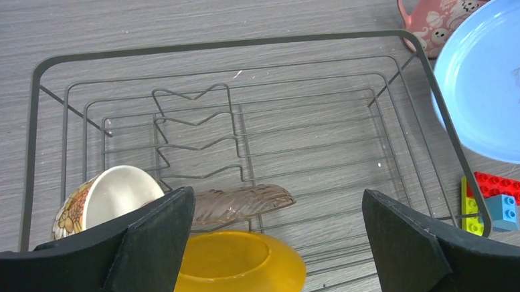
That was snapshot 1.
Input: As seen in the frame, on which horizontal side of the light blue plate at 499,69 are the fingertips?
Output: left
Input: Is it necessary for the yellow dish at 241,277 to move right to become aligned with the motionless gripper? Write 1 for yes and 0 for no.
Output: 1
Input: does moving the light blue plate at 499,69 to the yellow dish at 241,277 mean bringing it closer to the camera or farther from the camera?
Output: closer
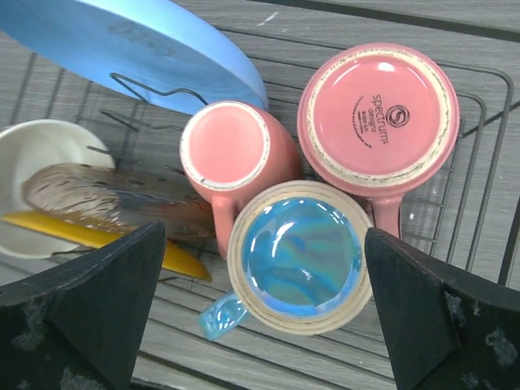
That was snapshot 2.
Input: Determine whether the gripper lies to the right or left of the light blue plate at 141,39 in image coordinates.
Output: right
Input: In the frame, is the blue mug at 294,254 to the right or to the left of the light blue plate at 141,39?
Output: right
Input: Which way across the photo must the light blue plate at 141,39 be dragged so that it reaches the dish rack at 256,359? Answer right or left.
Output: right
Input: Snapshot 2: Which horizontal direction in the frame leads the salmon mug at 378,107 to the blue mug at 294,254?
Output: left
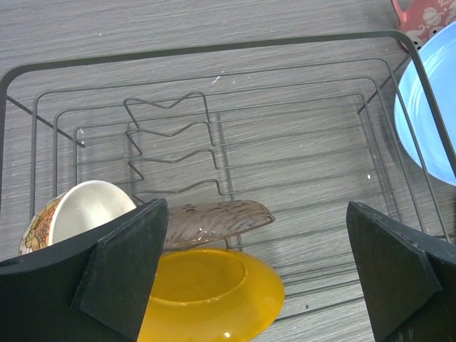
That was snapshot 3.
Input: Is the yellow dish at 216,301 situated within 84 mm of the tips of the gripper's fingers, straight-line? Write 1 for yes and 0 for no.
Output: 0
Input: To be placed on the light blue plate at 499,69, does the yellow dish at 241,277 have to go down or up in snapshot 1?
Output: up
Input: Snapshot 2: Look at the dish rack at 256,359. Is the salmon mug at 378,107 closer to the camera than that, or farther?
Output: closer
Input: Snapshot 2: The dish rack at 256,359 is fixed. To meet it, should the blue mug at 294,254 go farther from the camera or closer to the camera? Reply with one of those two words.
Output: farther
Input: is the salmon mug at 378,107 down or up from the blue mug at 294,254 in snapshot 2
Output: up
